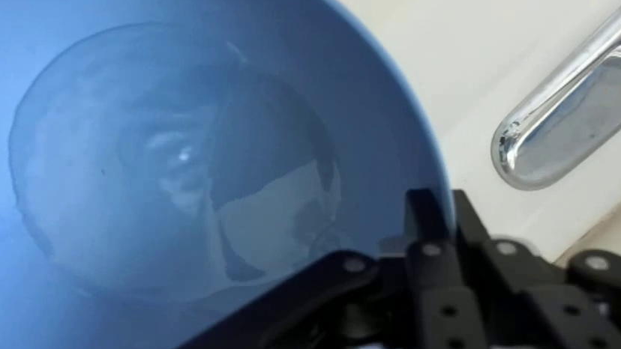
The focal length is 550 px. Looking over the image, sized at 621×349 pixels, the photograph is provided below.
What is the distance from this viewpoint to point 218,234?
214mm

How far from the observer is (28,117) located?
7.61 inches

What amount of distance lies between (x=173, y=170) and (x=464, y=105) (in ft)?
0.65

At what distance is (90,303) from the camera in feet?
0.68

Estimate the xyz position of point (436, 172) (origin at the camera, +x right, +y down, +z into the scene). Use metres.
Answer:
(0.037, -0.001, 0.157)

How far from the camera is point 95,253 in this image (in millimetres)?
209

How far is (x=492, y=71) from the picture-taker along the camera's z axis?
1.091 feet

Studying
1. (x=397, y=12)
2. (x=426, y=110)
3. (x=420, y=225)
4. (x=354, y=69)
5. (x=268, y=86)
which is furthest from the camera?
(x=397, y=12)

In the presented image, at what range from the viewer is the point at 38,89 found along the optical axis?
191 mm

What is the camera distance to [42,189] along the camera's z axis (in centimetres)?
20.2

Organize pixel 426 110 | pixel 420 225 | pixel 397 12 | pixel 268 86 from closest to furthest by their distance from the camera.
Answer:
1. pixel 420 225
2. pixel 268 86
3. pixel 426 110
4. pixel 397 12

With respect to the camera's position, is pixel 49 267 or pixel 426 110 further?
pixel 426 110

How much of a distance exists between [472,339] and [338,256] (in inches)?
1.55

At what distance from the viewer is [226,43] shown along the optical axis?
18.5 centimetres

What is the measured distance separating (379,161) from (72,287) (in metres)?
0.12

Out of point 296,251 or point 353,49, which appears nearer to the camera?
point 353,49

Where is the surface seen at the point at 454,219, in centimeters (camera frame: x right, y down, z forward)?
(3.9, 1.2, 14.8)

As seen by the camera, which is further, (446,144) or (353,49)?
(446,144)

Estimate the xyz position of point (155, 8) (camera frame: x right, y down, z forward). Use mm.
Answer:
(-49, -53, 176)

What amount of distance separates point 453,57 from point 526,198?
0.11 meters

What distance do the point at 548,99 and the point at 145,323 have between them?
26.6 centimetres

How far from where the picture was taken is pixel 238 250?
0.21 m
